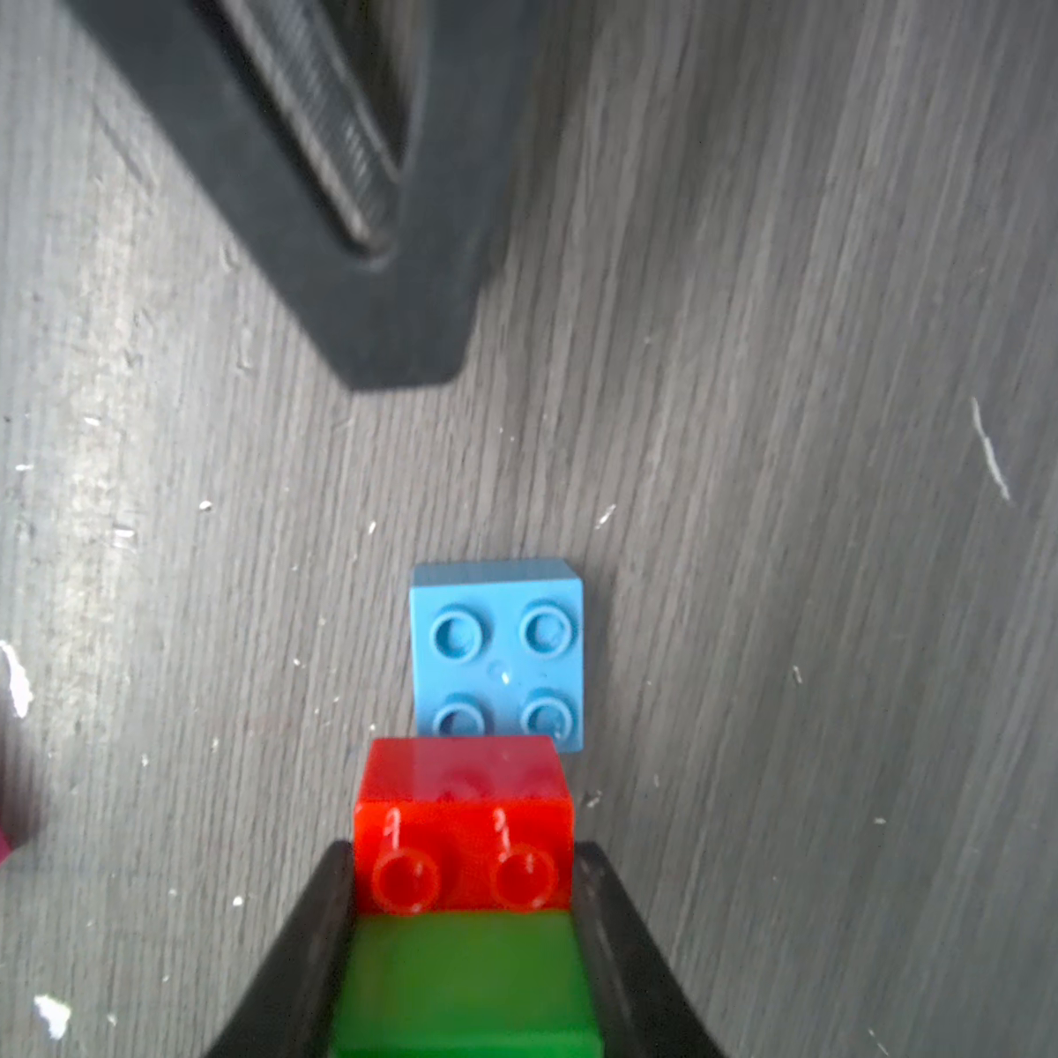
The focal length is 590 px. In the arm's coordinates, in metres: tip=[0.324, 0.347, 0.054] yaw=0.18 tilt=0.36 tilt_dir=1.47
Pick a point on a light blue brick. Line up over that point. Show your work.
Light blue brick: at (496, 649)
Going straight down, the gripper lands at: (490, 870)
Offset right in the image ≈ 0.002 m
Offset up in the image ≈ 0.029 m
Image right, in the arm's axes = (cos(yaw), sin(yaw)) = (cos(0.18), sin(0.18)) = (0.984, 0.179)
Image up, in the arm's axes = (-sin(yaw), cos(yaw)) = (-0.179, 0.984)
Move = offset right * image right + offset up * image up = 0.002 * (0.984, 0.179) + 0.029 * (-0.179, 0.984) = (-0.003, 0.029) m
New position = tip + move = (0.324, 0.347) + (-0.003, 0.029) = (0.321, 0.376) m
Distance to move = sqrt((-0.003)^2 + 0.029^2) = 0.029 m
Already lined up (within 0.02 m)? 0.029 >= 0.02, so no
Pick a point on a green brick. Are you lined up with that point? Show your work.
Green brick: at (465, 981)
Going straight down, the gripper lands at: (490, 870)
Offset right in the image ≈ -0.006 m
Offset up in the image ≈ 0.001 m
Image right, in the arm's axes = (cos(yaw), sin(yaw)) = (cos(0.18), sin(0.18)) = (0.984, 0.179)
Image up, in the arm's axes = (-sin(yaw), cos(yaw)) = (-0.179, 0.984)
Move = offset right * image right + offset up * image up = -0.006 * (0.984, 0.179) + 0.001 * (-0.179, 0.984) = (-0.006, 0.000) m
New position = tip + move = (0.324, 0.347) + (-0.006, 0.000) = (0.318, 0.347) m
Distance to move = sqrt((-0.006)^2 + 0.000^2) = 0.006 m
Lined up (within 0.02 m)? 0.006 < 0.02, so yes
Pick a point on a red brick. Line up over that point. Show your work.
Red brick: at (463, 778)
Going straight down, the gripper lands at: (490, 870)
Offset right in the image ≈ -0.005 m
Offset up in the image ≈ 0.017 m
Image right, in the arm's axes = (cos(yaw), sin(yaw)) = (cos(0.18), sin(0.18)) = (0.984, 0.179)
Image up, in the arm's axes = (-sin(yaw), cos(yaw)) = (-0.179, 0.984)
Move = offset right * image right + offset up * image up = -0.005 * (0.984, 0.179) + 0.017 * (-0.179, 0.984) = (-0.008, 0.016) m
New position = tip + move = (0.324, 0.347) + (-0.008, 0.016) = (0.316, 0.363) m
Distance to move = sqrt((-0.008)^2 + 0.016^2) = 0.018 m
Already lined up (within 0.02 m)? 0.018 < 0.02, so yes
